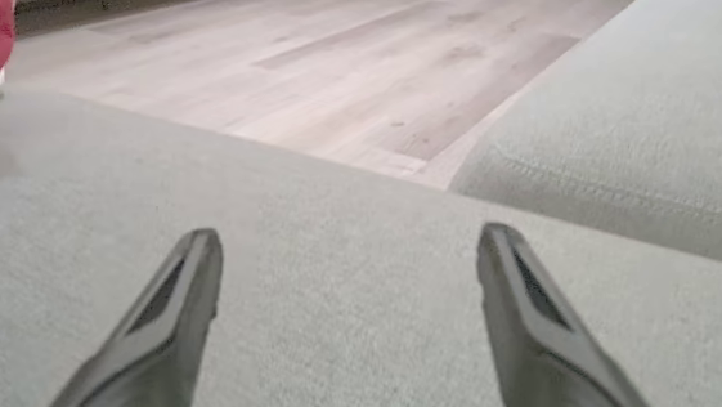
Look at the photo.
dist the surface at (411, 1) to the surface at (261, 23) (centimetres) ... 70
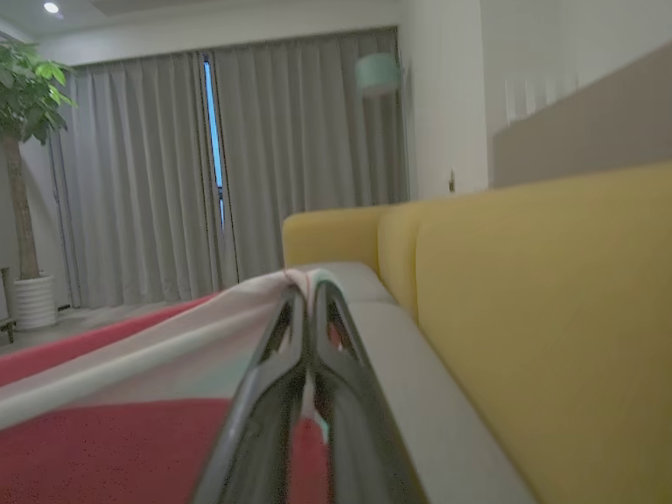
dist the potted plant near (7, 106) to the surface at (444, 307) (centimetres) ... 306
